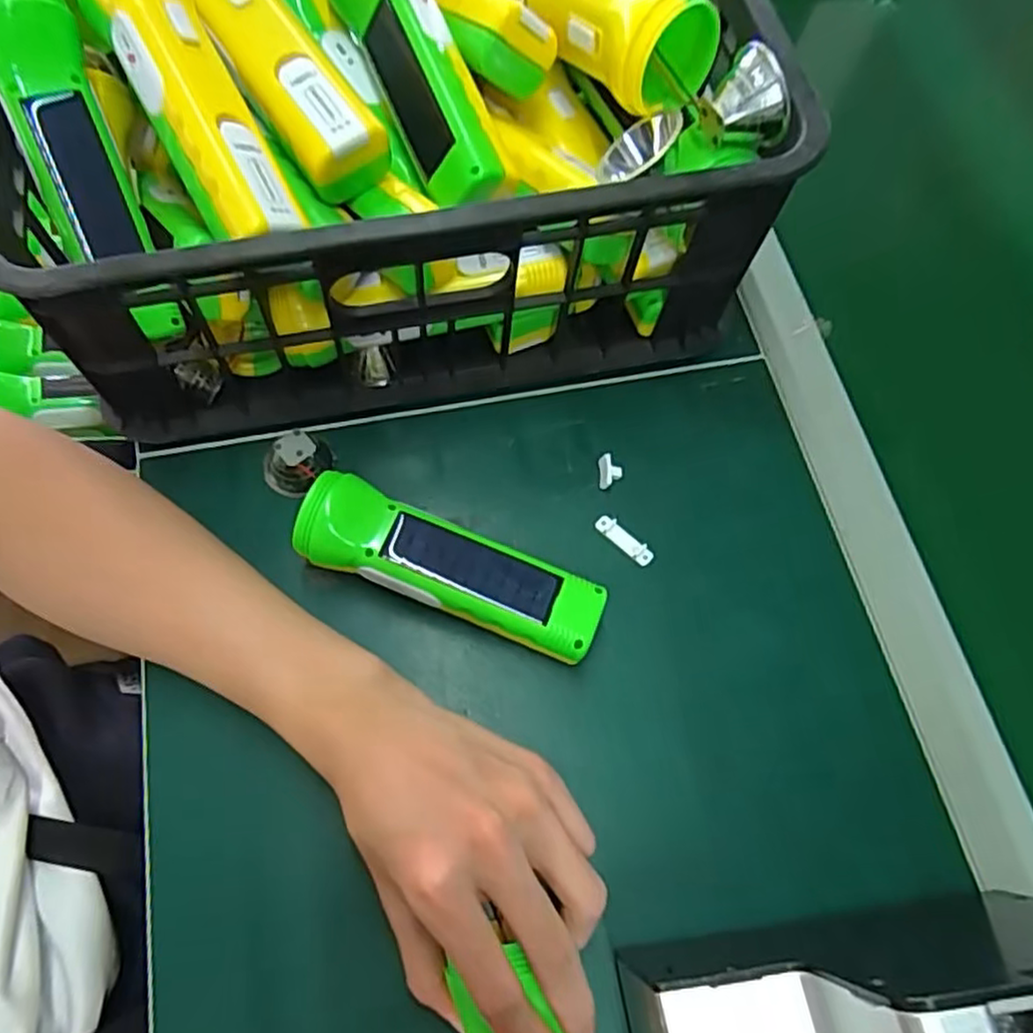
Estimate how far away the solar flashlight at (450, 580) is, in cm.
37.5
